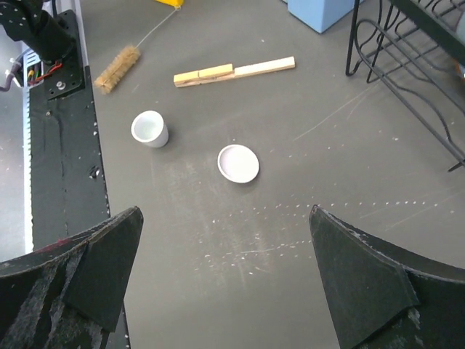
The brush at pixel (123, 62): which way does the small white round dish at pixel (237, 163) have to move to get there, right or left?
Left.
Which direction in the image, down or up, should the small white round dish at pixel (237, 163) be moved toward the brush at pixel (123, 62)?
Up.
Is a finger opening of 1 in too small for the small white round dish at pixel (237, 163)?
Yes.
